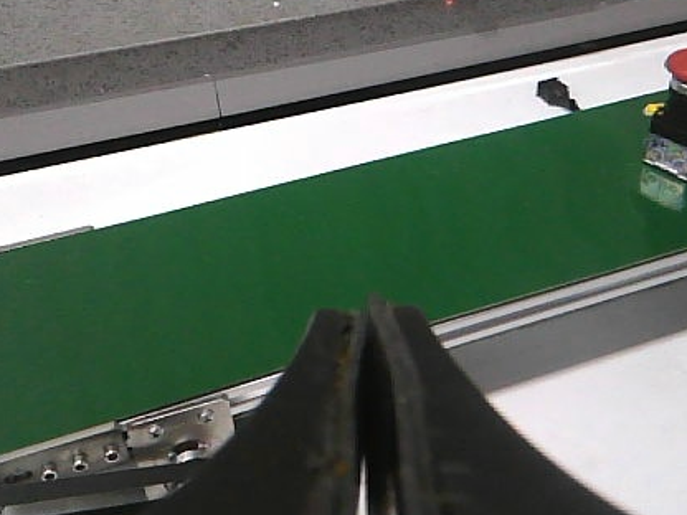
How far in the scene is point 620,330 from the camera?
48.8cm

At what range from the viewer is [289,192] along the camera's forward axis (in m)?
0.52

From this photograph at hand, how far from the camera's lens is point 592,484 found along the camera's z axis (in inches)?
17.31

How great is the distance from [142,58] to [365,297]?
1.043ft

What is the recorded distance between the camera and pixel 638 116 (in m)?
0.56

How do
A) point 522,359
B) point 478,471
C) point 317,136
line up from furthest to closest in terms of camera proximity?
1. point 317,136
2. point 522,359
3. point 478,471

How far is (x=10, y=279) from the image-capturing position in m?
0.48

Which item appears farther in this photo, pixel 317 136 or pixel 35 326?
pixel 317 136

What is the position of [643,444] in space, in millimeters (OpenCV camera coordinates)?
(163, 101, 454)

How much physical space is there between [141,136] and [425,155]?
0.918 feet

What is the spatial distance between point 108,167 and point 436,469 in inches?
25.27

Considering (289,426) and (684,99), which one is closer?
(289,426)

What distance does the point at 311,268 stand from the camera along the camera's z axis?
47.0 cm

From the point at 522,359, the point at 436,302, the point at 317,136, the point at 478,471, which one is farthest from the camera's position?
the point at 317,136

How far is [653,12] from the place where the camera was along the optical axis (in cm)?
77.1

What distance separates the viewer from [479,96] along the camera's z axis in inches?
28.70

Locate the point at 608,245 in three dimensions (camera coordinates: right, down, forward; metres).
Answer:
(0.152, -0.007, 0.467)

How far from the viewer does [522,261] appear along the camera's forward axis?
46.1 centimetres

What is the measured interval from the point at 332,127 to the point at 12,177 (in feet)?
0.88

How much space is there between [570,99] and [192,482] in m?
0.69

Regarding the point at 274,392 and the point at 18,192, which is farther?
the point at 18,192

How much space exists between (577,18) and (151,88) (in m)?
0.40

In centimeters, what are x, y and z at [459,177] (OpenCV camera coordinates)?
(7.5, -5.2, 52.3)
